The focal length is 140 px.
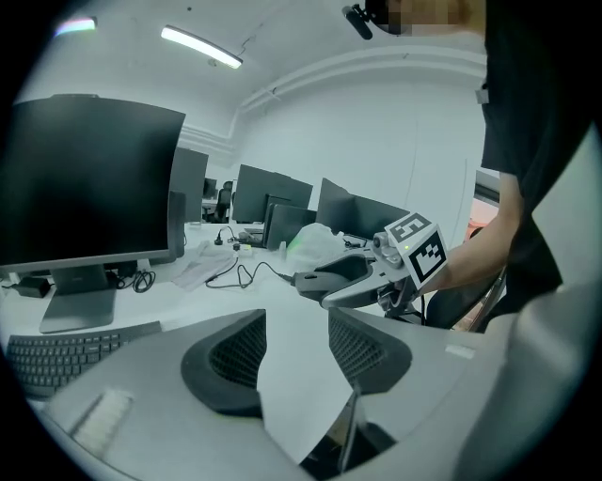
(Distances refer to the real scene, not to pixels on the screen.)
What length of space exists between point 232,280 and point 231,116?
11.400ft

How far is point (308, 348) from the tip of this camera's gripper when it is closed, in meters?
0.23

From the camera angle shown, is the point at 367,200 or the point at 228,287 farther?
the point at 367,200

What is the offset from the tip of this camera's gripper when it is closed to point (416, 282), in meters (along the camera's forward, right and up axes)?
(0.039, 0.141, -0.001)

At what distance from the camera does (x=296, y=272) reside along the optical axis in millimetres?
527

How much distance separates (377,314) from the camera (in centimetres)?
41.6

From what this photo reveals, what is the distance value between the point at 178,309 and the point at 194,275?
0.14 m

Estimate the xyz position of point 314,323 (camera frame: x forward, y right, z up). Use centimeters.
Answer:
(33.7, 3.6, -21.9)

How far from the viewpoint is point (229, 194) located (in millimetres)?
2271

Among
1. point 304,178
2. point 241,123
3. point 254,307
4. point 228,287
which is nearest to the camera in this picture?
point 254,307

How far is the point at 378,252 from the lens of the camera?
209 millimetres

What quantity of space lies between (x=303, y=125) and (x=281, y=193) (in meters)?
1.69

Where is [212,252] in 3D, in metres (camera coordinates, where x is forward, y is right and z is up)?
(0.533, -0.368, -0.051)

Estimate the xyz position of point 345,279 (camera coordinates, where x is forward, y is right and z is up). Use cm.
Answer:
(22.9, 7.6, -6.7)

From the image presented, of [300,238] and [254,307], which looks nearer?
[254,307]

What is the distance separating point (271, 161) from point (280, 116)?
2.986 ft

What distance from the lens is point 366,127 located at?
4.161ft

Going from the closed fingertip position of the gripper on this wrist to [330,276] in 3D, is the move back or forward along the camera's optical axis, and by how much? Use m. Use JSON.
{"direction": "forward", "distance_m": 0.115}

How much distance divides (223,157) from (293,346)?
381.8 cm

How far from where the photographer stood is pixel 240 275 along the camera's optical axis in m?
0.47

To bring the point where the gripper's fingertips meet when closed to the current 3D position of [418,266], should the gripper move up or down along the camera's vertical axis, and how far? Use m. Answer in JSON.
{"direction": "up", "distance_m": 0.021}

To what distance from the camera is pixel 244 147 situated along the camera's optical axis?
9.221 ft

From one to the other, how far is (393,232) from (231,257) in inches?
21.14

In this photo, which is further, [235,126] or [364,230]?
[235,126]

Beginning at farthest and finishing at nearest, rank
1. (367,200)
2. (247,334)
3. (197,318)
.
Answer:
(367,200) → (197,318) → (247,334)

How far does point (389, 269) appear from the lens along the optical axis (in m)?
0.17

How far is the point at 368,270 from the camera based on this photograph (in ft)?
0.65
